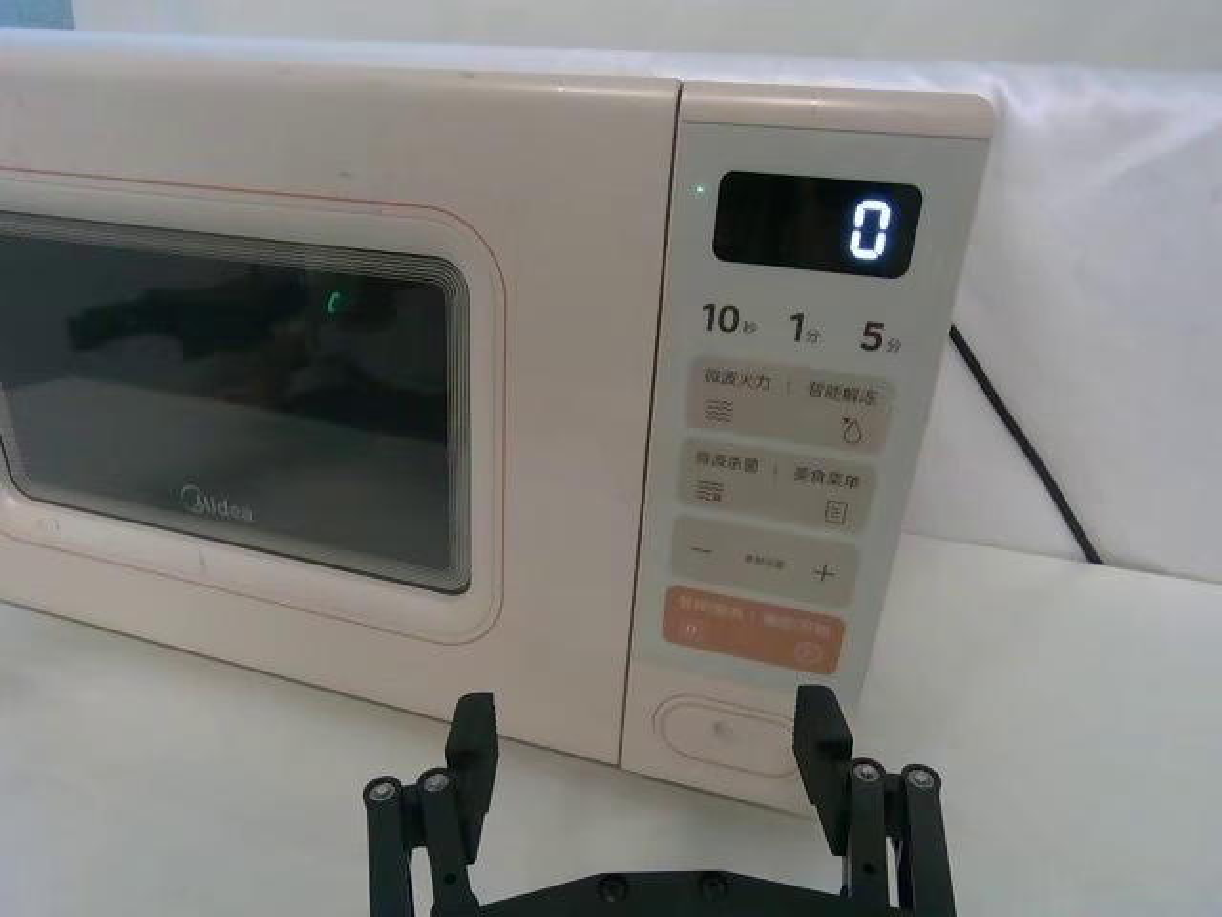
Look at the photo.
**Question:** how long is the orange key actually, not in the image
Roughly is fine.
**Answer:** It's about 2 inches long.

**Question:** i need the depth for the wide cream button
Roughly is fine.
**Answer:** It's about 11 inches away.

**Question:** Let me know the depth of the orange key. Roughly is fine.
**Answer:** 10 inches, roughly.

